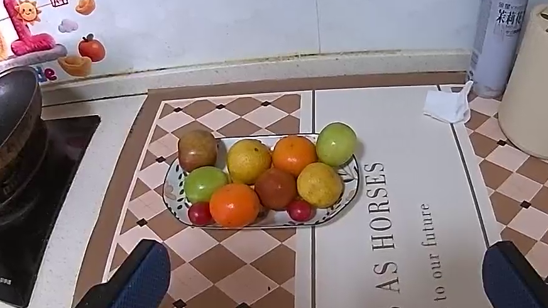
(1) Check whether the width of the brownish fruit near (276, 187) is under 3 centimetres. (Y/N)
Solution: N
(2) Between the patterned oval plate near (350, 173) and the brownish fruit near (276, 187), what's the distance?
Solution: about 10.8 centimetres
